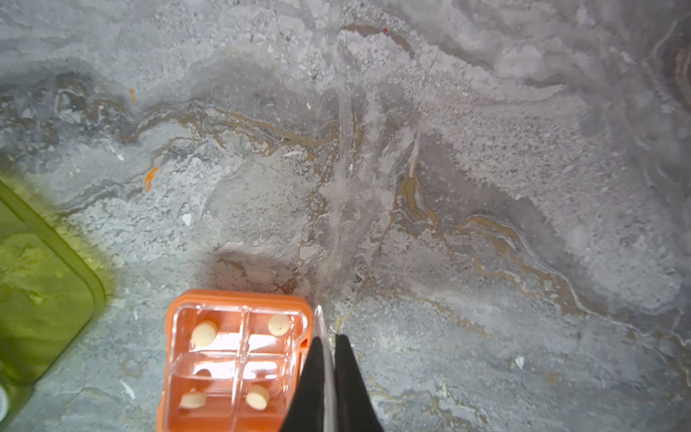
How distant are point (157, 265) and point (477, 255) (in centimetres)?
17.6

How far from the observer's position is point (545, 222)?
0.132 m

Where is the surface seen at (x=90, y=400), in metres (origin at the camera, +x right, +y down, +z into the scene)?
(-0.139, 0.101, 0.139)

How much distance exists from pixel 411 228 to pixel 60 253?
0.192 meters

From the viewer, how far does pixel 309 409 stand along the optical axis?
0.061 meters

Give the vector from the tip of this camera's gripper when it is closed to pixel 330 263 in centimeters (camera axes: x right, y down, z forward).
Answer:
(-0.1, -2.5, 3.8)

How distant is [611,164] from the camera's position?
129mm

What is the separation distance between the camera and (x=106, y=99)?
5.04 inches

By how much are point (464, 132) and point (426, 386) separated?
13.4cm

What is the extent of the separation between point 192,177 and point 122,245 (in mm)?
53

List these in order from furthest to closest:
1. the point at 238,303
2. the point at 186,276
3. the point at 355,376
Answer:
1. the point at 186,276
2. the point at 238,303
3. the point at 355,376

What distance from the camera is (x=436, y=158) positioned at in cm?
13.0

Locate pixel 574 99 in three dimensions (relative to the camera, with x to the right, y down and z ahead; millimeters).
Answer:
(128, -56, 127)

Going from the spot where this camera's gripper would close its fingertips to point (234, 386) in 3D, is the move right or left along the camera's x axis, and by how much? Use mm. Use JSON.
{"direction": "left", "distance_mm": 48}

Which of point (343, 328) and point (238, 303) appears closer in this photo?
point (238, 303)

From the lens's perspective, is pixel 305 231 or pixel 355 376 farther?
pixel 305 231

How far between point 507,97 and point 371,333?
14.0cm

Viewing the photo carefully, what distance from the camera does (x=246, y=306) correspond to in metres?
0.114

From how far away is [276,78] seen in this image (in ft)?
0.417

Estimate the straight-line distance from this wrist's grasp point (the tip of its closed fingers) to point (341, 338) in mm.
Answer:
8

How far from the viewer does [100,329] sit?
0.136m

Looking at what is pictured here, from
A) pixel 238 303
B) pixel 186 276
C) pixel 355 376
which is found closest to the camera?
pixel 355 376

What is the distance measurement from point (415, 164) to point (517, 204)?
6.0cm

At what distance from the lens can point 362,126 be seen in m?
0.129

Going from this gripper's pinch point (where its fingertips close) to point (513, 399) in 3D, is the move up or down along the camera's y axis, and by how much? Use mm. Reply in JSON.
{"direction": "down", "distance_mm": 49}

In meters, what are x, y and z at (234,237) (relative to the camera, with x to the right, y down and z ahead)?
(-0.053, 0.013, 0.132)
